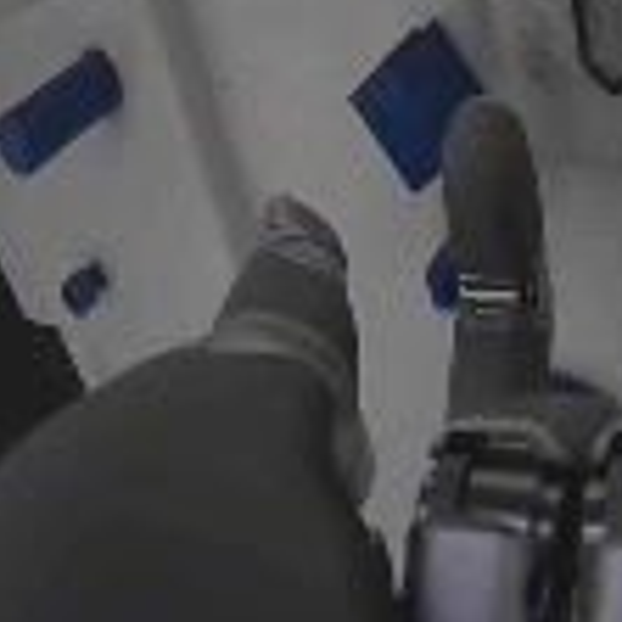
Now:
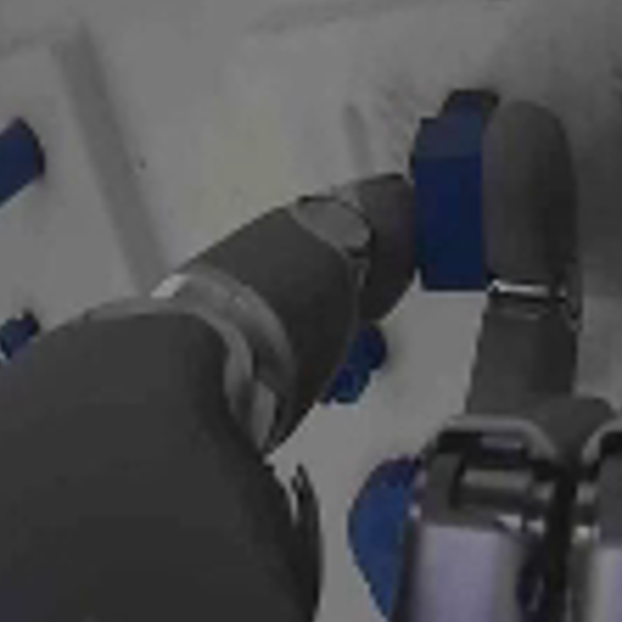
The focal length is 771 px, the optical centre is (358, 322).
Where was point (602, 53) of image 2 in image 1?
out of view
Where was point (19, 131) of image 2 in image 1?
[92, 61]
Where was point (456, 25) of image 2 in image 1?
out of view
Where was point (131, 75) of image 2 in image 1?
out of view
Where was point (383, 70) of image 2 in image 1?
out of view
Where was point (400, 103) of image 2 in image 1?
out of view
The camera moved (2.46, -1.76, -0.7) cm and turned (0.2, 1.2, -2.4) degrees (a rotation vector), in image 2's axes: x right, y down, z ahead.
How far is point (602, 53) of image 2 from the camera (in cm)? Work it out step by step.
Match in image 1: out of view, so can't triangulate
Estimated depth ≈ 12.3 cm
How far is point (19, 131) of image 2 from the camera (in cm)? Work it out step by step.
Match in image 1: (92, 61)
Lens distortion: too large to triangulate
Estimated depth ≈ 21.8 cm
